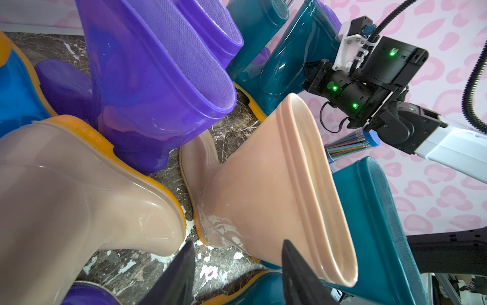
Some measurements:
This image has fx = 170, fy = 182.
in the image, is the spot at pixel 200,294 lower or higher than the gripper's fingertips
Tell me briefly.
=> In the image, the spot at pixel 200,294 appears lower than the gripper's fingertips.
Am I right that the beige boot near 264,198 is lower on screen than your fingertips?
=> No.
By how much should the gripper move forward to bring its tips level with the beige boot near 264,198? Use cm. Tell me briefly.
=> About 7.9 centimetres, forward only.
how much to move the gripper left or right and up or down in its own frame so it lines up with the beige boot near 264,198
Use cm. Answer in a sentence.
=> The gripper should go 2.9 centimetres to the right and 3.5 centimetres down.
